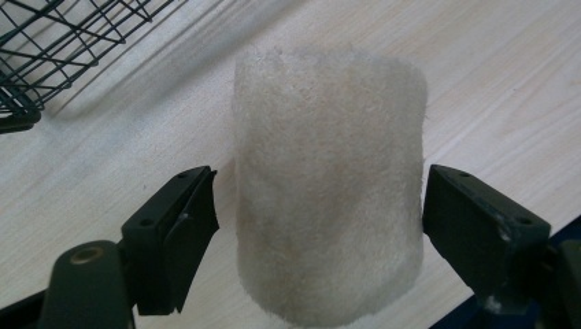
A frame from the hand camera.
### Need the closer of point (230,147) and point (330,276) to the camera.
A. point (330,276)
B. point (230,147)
A

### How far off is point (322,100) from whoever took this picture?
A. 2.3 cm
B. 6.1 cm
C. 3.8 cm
B

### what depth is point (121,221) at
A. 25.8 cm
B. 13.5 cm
B

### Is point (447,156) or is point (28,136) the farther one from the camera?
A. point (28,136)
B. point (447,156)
B

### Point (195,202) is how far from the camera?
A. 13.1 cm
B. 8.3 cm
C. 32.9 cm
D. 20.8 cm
B

